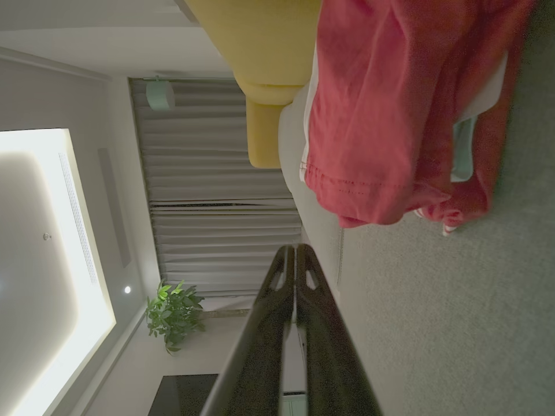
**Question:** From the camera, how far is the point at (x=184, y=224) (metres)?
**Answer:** 3.92 m

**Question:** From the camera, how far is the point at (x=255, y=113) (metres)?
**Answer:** 2.71 m

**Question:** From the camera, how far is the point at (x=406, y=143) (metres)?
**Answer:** 0.12 m

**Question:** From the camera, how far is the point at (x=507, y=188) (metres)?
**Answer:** 0.13 m

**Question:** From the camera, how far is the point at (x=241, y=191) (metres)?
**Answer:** 3.81 m

